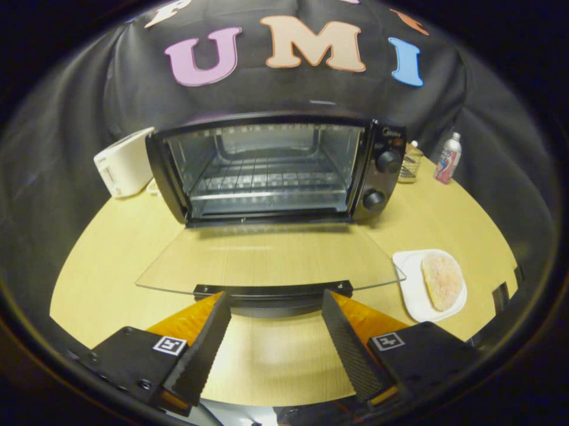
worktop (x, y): (x=131, y=248)
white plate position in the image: (x=412, y=290)
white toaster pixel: (x=124, y=163)
